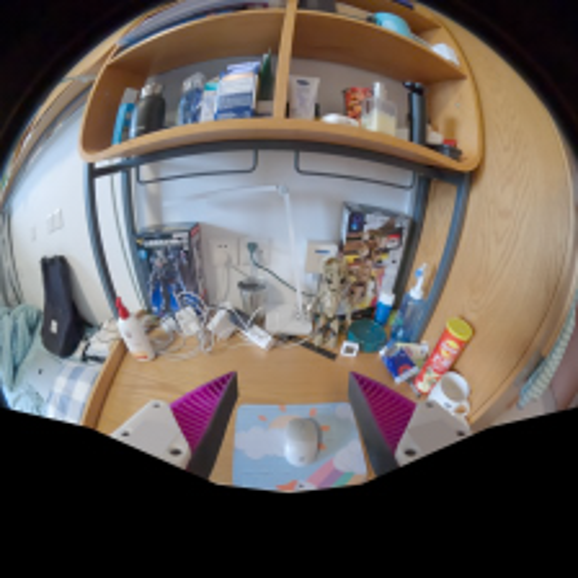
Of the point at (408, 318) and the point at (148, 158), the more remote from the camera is the point at (408, 318).
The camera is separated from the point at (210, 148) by 15 inches.
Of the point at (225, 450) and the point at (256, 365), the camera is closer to the point at (225, 450).
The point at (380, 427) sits 3 inches from the camera.
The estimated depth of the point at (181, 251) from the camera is 22 inches.
